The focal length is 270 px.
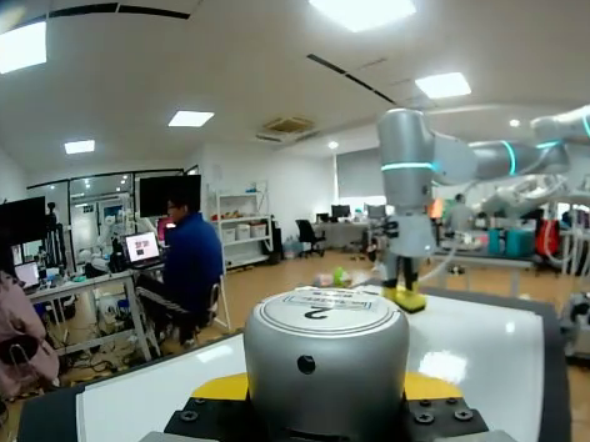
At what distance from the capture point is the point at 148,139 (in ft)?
13.680

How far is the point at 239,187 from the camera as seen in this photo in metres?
5.307

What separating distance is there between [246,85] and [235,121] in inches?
50.14

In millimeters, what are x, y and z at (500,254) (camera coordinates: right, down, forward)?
(1220, 155, 1228)

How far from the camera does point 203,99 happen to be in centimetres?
312.9

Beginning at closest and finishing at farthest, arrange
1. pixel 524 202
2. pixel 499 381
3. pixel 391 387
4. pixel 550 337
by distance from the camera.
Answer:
pixel 391 387 → pixel 499 381 → pixel 550 337 → pixel 524 202

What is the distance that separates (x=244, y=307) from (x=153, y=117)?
305.1 centimetres

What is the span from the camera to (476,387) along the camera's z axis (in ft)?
0.867

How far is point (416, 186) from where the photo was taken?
437mm

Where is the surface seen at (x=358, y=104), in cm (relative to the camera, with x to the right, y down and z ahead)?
(87.9, -178.8, 363.7)

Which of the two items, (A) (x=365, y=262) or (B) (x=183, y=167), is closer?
(A) (x=365, y=262)

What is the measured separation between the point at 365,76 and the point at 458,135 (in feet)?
8.835

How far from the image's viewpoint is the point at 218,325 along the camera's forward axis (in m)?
2.412

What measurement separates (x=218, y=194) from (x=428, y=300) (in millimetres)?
4511

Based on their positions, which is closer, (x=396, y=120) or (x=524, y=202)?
(x=396, y=120)

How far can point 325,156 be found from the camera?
6413 millimetres

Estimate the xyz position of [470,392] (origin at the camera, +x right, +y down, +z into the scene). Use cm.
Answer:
(24.9, 24.2, 25.8)

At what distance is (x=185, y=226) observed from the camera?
5.286 feet

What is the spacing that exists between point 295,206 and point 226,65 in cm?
391.4

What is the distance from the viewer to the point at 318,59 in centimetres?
237.5

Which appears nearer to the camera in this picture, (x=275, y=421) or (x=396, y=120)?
(x=275, y=421)

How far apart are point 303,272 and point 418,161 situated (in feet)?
13.475

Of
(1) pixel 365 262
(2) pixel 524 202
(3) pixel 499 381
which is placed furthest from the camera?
(1) pixel 365 262
